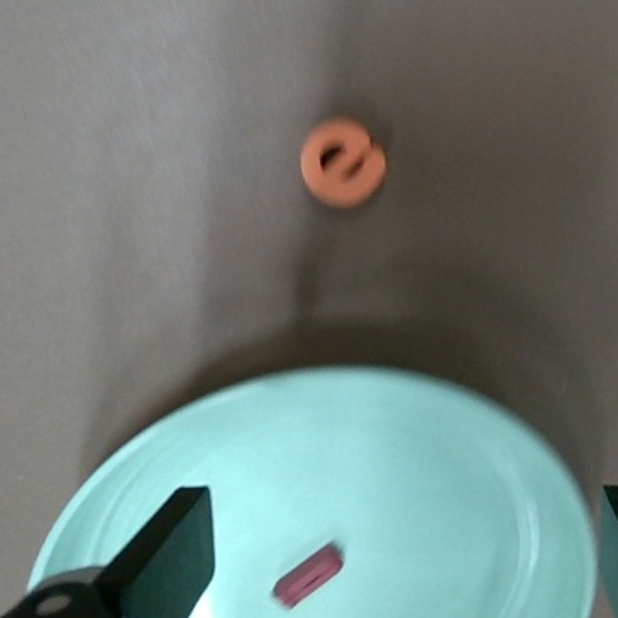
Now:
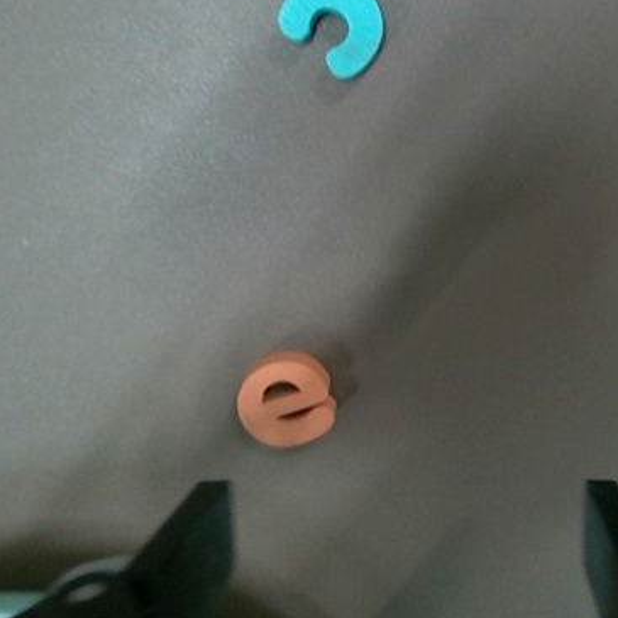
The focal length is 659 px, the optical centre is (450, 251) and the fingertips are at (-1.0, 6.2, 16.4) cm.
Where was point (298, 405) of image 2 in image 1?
[351, 160]
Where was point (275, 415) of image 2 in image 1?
[338, 177]
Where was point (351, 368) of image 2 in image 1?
[379, 116]
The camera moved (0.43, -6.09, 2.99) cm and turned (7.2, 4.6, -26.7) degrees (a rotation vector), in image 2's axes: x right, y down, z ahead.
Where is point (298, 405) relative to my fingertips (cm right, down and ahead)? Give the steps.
Match in image 1: (351, 160)
Lens distortion: small
Without the rotation = (351, 160) rotated by (-7.2, -4.6, 26.7) degrees = (333, 193)
Parallax in y = 193 - 405 = -212 px
Pixels from centre = 193 - 251 = -58 px
Depth = (focal length * move down - pixels from centre * move ahead) / parallax = (659 * (-6.09) - (-58) * 2.99) / (-212) = (-4013.31 - (-173.42)) / (-212) = -3839.89 / (-212) = 18.1 cm
Right of the camera = (x - centre x) * depth / focal length = (298 - 450) * 18.1 / 659 = -4.2 cm
Down from the camera = (y - centre y) * depth / focal length = (405 - 251) * 18.1 / 659 = 4.2 cm
Offset = (right, down, depth) - fingertips = (-4.2, 4.2, 18.1) - (-1.0, 6.2, 16.4) = (-3.2, -2.0, 1.7) cm
Would the fingertips close on that exact spot? no
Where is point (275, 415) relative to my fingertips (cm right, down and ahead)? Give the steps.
Match in image 1: (338, 177)
Lens distortion: small
Without the rotation = (338, 177) rotated by (-7.2, -4.6, 26.7) degrees = (313, 202)
Parallax in y = 202 - 415 = -213 px
Pixels from centre = 202 - 251 = -49 px
Depth = (focal length * move down - pixels from centre * move ahead) / parallax = (659 * (-6.09) - (-49) * 2.99) / (-213) = (-4013.31 - (-146.51)) / (-213) = -3866.8 / (-213) = 18.2 cm
Right of the camera = (x - centre x) * depth / focal length = (275 - 450) * 18.2 / 659 = -4.8 cm
Down from the camera = (y - centre y) * depth / focal length = (415 - 251) * 18.2 / 659 = 4.5 cm
Offset = (right, down, depth) - fingertips = (-4.8, 4.5, 18.2) - (-1.0, 6.2, 16.4) = (-3.8, -1.7, 1.8) cm
Would the fingertips close on that exact spot? no
